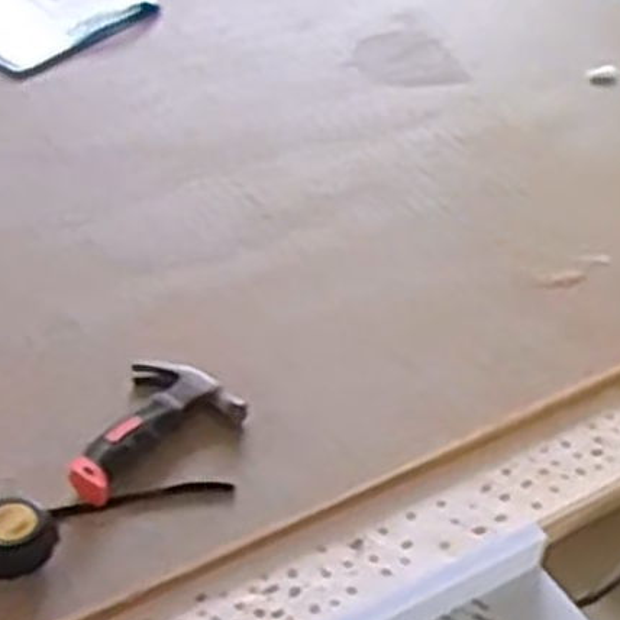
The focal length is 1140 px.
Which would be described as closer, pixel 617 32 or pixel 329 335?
pixel 329 335

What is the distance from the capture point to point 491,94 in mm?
1386

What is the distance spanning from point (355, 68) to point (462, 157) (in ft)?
0.686

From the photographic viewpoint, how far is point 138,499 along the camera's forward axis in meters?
0.905

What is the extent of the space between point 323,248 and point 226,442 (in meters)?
0.278

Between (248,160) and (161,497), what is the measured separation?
46.3 cm

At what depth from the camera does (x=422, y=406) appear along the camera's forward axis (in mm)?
995

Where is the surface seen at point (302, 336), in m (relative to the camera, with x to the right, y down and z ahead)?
(-0.007, 0.025, 1.056)

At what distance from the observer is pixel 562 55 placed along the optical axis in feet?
4.793

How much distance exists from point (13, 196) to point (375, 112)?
0.433 m

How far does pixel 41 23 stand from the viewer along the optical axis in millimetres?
1429

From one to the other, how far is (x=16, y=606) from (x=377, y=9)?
0.971m

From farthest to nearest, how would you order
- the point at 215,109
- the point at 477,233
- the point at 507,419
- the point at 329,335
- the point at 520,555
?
the point at 215,109 > the point at 477,233 > the point at 329,335 > the point at 507,419 > the point at 520,555

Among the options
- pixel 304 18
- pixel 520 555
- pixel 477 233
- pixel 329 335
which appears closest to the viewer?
pixel 520 555

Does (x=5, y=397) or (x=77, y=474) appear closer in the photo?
(x=77, y=474)

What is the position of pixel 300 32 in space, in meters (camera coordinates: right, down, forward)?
(-0.010, -0.341, 1.468)

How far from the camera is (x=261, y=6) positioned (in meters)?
1.494

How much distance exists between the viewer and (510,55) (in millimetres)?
1456

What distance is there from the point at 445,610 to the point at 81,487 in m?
0.300

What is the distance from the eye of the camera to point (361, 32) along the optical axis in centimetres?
148.8

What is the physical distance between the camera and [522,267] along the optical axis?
114.3cm

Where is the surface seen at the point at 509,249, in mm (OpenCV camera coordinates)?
(204, -61, 1167)

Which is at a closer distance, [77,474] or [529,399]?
[77,474]
